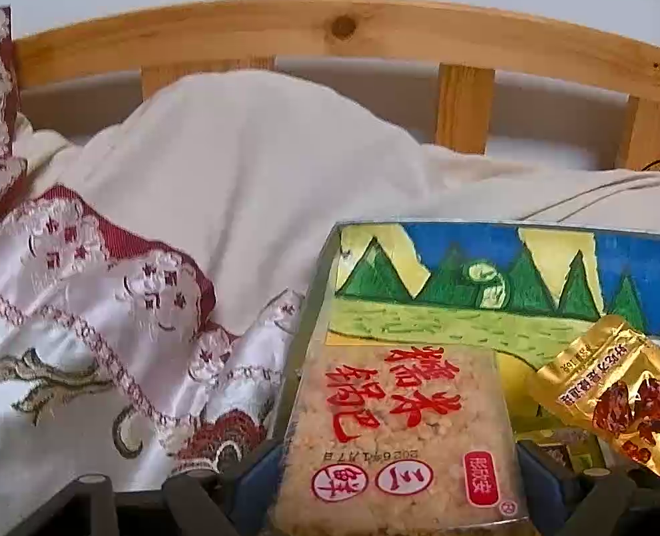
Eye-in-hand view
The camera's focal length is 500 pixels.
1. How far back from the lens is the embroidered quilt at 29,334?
About 0.192 meters from the camera.
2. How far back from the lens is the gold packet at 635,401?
About 0.156 meters from the camera.
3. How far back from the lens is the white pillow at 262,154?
About 0.335 meters from the camera.
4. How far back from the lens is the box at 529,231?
About 0.309 meters from the camera.
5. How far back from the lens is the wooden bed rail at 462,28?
About 0.369 meters from the camera.
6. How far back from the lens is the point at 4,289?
About 0.211 meters from the camera.
